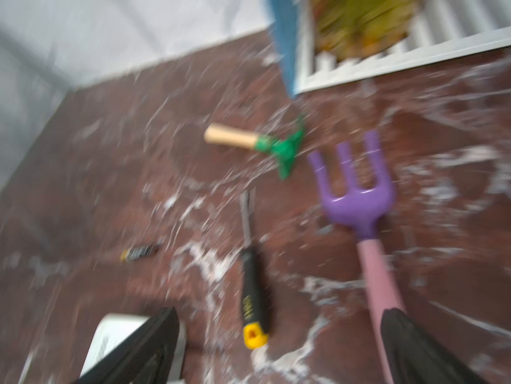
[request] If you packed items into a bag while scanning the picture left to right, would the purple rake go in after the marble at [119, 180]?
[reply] yes
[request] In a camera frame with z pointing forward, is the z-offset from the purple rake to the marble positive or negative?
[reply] positive
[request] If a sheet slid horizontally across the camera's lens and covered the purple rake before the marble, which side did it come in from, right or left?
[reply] right
